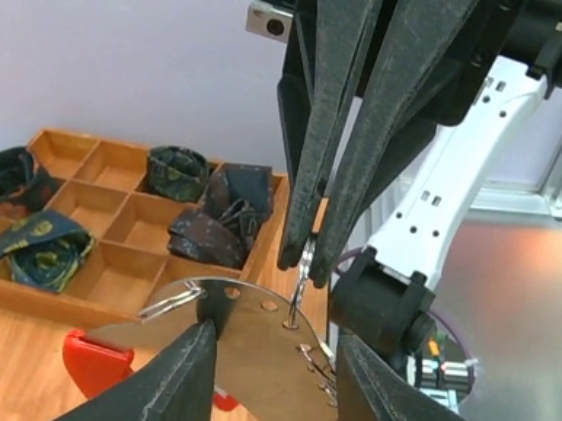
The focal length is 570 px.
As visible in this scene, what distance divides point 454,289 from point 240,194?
27.2 centimetres

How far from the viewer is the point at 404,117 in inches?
5.56

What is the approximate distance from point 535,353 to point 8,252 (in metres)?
0.572

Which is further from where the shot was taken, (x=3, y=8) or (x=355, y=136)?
(x=3, y=8)

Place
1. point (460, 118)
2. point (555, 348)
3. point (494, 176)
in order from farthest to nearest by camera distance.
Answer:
point (494, 176)
point (555, 348)
point (460, 118)

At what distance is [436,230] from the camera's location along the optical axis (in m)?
0.478

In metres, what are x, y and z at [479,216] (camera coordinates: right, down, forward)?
(0.262, 0.009, 0.755)

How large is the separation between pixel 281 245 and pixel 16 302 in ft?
1.768

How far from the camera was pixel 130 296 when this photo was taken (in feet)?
2.050

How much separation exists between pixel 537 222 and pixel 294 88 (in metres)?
0.665

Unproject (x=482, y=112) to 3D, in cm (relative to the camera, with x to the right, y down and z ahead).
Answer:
(16.5, -7.9, 47.7)

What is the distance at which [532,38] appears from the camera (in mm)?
468

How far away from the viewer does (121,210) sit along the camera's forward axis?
0.676m

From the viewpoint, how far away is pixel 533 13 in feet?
1.535

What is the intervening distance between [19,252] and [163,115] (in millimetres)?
271

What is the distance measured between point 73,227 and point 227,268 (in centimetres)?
17.0

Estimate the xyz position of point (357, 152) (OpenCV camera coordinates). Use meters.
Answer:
(0.018, -0.013, 0.133)

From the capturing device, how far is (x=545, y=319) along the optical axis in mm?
633

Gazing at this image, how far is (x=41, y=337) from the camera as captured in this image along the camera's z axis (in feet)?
1.926

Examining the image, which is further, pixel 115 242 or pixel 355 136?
pixel 115 242

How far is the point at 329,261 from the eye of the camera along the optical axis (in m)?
0.136

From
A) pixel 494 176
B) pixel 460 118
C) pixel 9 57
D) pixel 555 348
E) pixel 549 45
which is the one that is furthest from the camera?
pixel 494 176

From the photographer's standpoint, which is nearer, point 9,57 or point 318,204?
point 318,204
